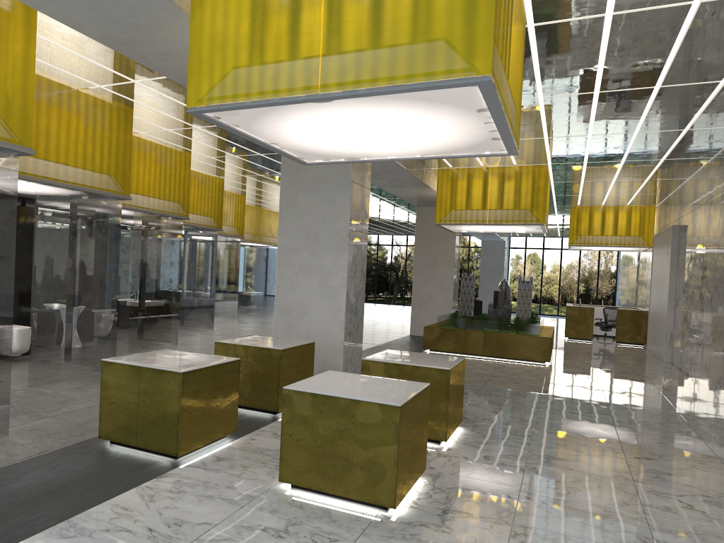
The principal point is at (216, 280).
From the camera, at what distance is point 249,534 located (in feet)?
18.2

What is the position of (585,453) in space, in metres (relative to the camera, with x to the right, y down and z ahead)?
(5.35, 2.51, 8.75)

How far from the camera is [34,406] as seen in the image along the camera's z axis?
9.99m

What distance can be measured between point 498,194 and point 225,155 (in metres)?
8.34

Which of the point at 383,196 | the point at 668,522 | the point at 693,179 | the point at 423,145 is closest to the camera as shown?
the point at 668,522

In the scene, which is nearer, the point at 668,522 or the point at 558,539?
the point at 558,539

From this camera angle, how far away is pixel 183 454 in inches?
294

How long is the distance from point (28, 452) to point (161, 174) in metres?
11.0

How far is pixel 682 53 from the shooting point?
883 cm

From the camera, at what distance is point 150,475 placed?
698cm

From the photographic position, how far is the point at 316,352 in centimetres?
1287

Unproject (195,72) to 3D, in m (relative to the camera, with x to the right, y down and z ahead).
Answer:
(-0.21, -2.26, 6.56)

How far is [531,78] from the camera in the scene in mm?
10218

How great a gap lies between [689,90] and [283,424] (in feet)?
31.8

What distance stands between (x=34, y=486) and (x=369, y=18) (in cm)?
581

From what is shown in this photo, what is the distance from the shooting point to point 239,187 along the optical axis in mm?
25625

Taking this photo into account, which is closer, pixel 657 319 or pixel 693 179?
pixel 693 179

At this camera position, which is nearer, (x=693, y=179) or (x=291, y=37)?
(x=291, y=37)

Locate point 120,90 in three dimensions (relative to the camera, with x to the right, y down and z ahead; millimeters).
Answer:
(-1895, -3822, 12148)

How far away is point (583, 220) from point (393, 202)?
8060 mm

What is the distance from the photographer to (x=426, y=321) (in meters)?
25.0

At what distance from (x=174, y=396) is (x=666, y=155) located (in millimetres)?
15697

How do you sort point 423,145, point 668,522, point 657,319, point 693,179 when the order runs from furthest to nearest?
point 657,319 > point 693,179 > point 423,145 > point 668,522
